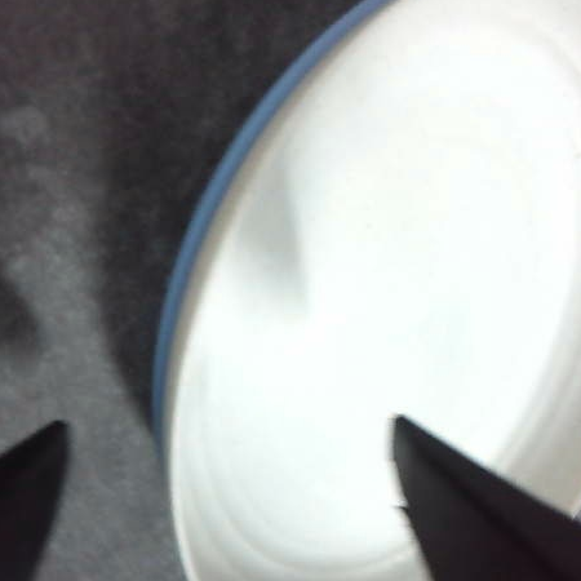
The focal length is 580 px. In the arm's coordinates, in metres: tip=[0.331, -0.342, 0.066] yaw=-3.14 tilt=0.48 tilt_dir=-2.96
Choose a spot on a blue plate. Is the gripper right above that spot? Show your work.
Blue plate: pixel (196, 243)
Going straight down, the gripper lands at: (185, 385)
Gap right in the image ~ -0.002 m
Gap up in the image ~ 0.039 m
Image right, in the arm's axes = (cos(yaw), sin(yaw)) = (cos(-3.14), sin(-3.14)) = (-1.000, -0.002)
Image up, in the arm's axes = (-sin(yaw), cos(yaw)) = (0.002, -1.000)
Move = gap right * image right + gap up * image up = -0.002 * (-1.000, -0.002) + 0.039 * (0.002, -1.000) = (0.002, -0.039) m
New position = tip + move = (0.331, -0.342) + (0.002, -0.039) = (0.333, -0.381) m
Distance to move = sqrt(0.002**2 + (-0.039)**2) = 0.039 m
Lined up (within 0.02 m)? 0.039 >= 0.02, so no
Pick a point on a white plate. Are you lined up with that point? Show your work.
White plate: pixel (403, 280)
Going straight down, the gripper lands at: (185, 385)
Gap right in the image ~ 0.072 m
Gap up in the image ~ 0.018 m
Image right, in the arm's axes = (cos(yaw), sin(yaw)) = (cos(-3.14), sin(-3.14)) = (-1.000, -0.002)
Image up, in the arm's axes = (-sin(yaw), cos(yaw)) = (0.002, -1.000)
Move = gap right * image right + gap up * image up = 0.072 * (-1.000, -0.002) + 0.018 * (0.002, -1.000) = (-0.072, -0.018) m
New position = tip + move = (0.331, -0.342) + (-0.072, -0.018) = (0.259, -0.360) m
Distance to move = sqrt((-0.072)**2 + (-0.018)**2) = 0.074 m
Lined up (within 0.02 m)? 0.074 >= 0.02, so no
